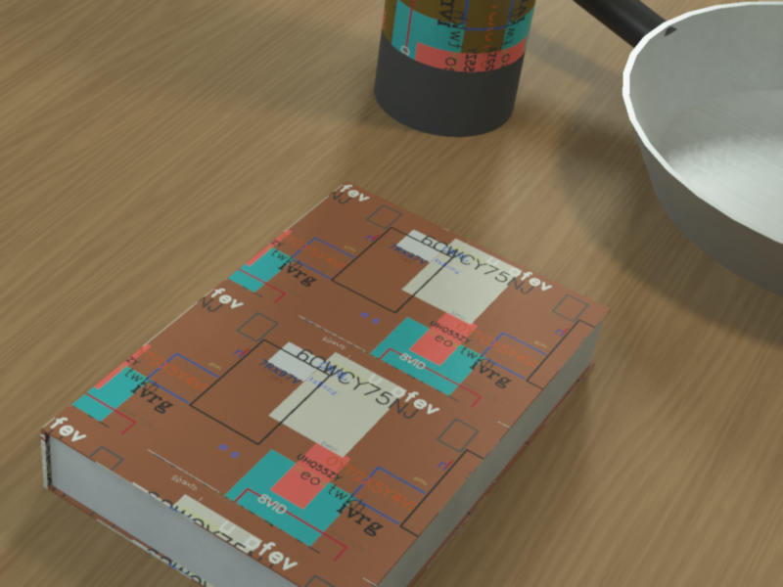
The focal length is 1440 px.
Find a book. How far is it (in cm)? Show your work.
Position in the image: (326, 404)
Endpoints: (203, 296), (470, 514)
Size in pixels = sqrt((470 - 203)^2 + (514 - 296)^2) = 345 px
Real size ≈ 13.8 cm
Depth = focal length * real size / size in pixels = 1440 * 13.8 / 345 = 57.6 cm
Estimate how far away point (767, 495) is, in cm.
58.2
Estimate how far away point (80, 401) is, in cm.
53.3
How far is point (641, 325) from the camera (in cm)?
65.3
